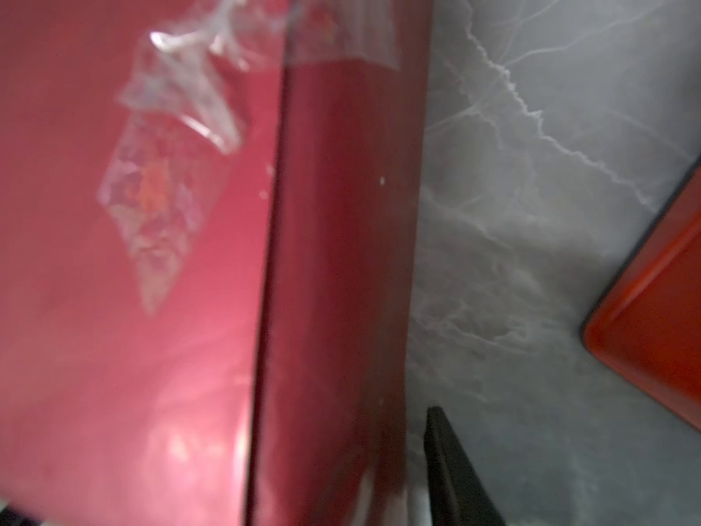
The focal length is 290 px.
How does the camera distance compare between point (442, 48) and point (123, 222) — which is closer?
point (123, 222)

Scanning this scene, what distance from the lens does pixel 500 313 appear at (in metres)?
0.093

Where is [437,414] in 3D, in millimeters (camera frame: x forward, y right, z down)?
(86, 27, 43)

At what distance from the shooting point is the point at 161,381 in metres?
0.050

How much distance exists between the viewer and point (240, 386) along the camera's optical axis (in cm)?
4.7

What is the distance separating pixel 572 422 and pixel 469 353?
0.036m

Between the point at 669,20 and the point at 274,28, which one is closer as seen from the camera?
the point at 274,28

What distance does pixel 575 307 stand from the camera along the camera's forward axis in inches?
3.29

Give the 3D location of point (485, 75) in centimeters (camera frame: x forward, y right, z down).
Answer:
(9.6, 4.8, -6.2)

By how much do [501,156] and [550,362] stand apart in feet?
0.216

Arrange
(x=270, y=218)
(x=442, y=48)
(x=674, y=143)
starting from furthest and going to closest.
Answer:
(x=442, y=48) → (x=674, y=143) → (x=270, y=218)

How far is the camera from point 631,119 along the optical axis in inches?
3.05

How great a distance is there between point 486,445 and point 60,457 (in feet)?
0.343

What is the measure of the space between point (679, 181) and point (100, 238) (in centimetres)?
14.1

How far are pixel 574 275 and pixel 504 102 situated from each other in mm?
59

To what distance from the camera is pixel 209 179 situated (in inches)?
1.92

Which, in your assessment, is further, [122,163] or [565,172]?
[565,172]

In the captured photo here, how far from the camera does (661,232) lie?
0.069 metres

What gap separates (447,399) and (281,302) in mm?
80

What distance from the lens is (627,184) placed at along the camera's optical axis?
78mm

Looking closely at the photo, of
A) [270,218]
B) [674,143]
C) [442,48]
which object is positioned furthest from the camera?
[442,48]

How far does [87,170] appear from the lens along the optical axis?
0.059 m

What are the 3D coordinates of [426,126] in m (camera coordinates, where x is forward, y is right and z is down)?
(0.105, 0.029, -0.048)
